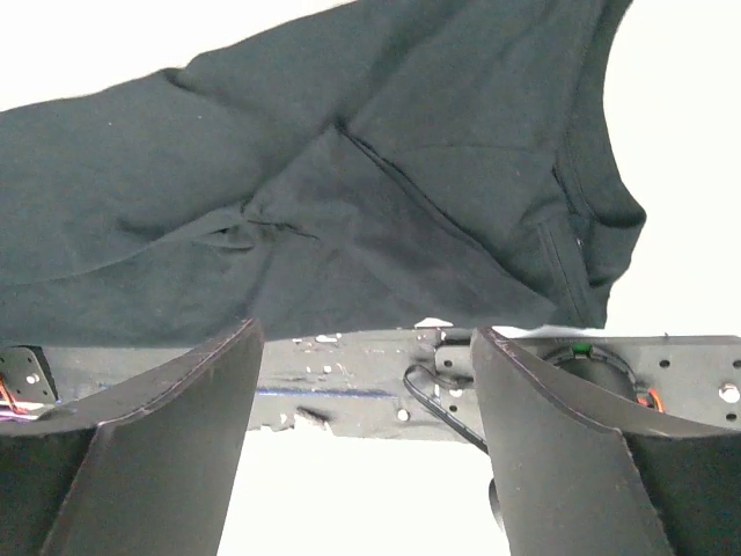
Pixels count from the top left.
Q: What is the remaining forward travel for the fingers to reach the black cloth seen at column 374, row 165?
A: Around 15.1 cm to go.
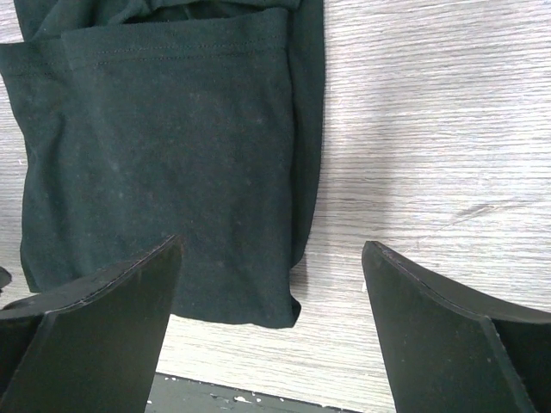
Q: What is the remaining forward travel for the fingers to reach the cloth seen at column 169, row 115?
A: Around 8.8 cm to go.
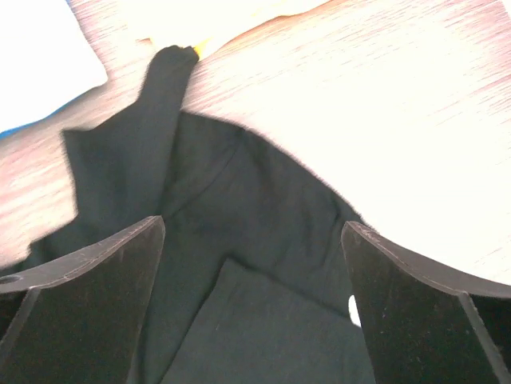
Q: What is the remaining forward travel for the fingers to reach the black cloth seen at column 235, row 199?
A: Around 9.8 cm to go.
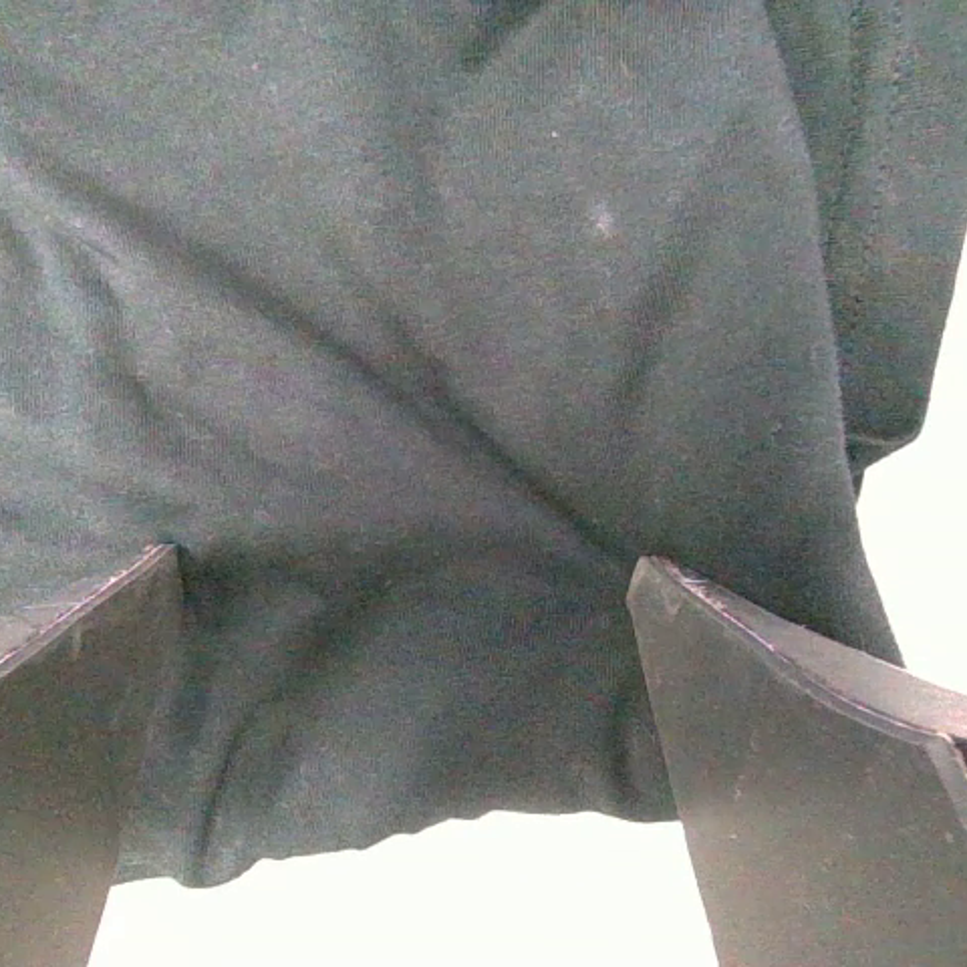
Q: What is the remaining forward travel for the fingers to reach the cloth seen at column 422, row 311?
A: Around 3.0 cm to go.
